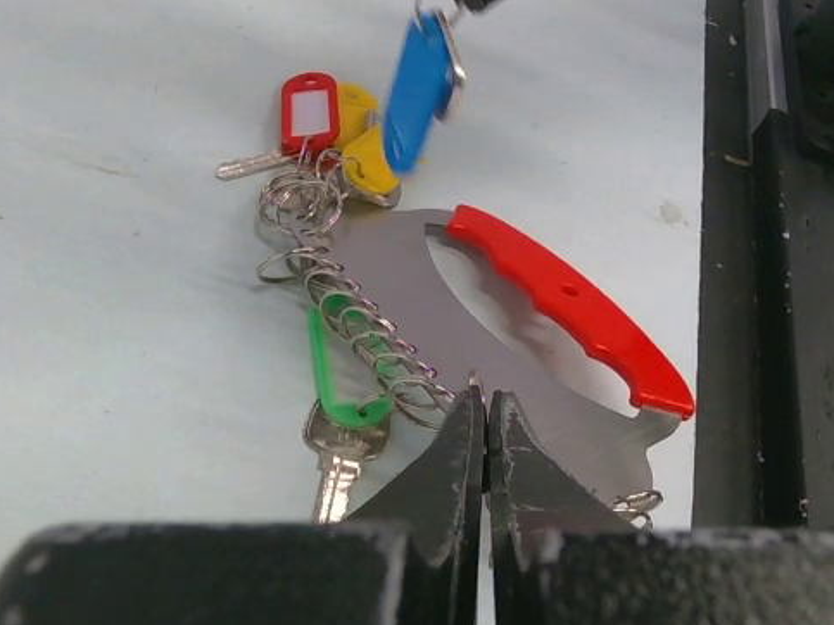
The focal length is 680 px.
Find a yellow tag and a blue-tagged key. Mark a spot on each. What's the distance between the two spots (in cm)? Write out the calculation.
Yellow tag: at (368, 170), depth ≈ 24.7 cm
Blue-tagged key: at (429, 78), depth ≈ 16.8 cm
Difference across the image ≈ 3.0 cm
Depth difference = 24.7 − 16.8 = 7.9 cm
Straight-line distance = √(difference across the image² + depth difference²) = √(3.0² + 7.9²) = 8.5 cm
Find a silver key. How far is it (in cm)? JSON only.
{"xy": [344, 449], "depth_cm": 19.9}
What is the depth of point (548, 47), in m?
0.34
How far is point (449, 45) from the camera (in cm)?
16.3
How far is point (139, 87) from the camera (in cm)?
25.0
